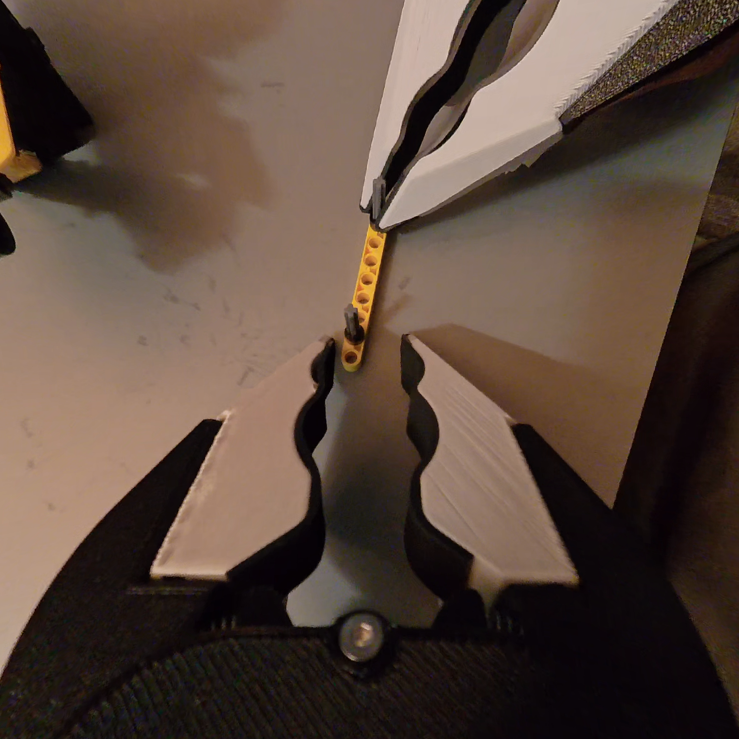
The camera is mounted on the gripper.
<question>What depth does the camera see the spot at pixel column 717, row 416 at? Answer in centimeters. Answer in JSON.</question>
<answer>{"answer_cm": 14.0}</answer>
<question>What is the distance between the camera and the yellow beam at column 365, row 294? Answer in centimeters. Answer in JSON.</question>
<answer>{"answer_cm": 15.7}</answer>
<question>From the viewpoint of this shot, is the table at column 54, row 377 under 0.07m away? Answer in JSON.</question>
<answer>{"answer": false}</answer>
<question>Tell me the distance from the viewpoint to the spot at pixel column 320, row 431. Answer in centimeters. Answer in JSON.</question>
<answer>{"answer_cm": 10.7}</answer>
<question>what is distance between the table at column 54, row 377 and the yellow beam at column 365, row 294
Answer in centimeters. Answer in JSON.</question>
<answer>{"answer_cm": 12.8}</answer>
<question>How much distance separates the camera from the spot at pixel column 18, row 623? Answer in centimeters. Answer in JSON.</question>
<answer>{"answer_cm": 13.0}</answer>
